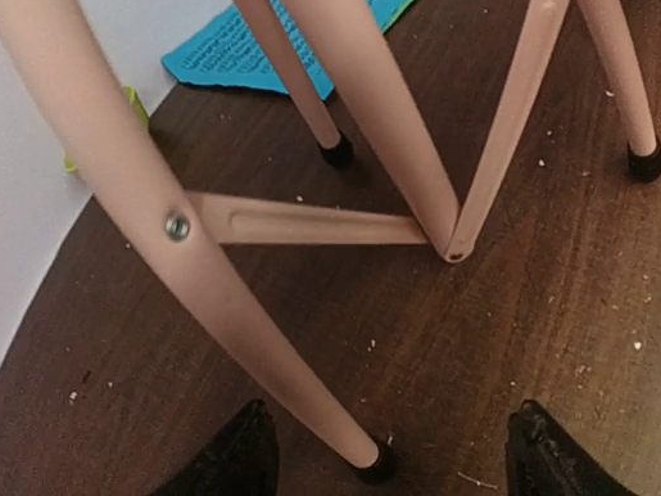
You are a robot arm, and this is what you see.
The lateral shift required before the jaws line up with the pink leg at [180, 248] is 3.8cm to the left.
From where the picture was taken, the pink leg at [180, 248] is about 7.1cm away.
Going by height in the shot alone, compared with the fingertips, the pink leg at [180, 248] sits higher.
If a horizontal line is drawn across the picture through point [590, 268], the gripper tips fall below it.
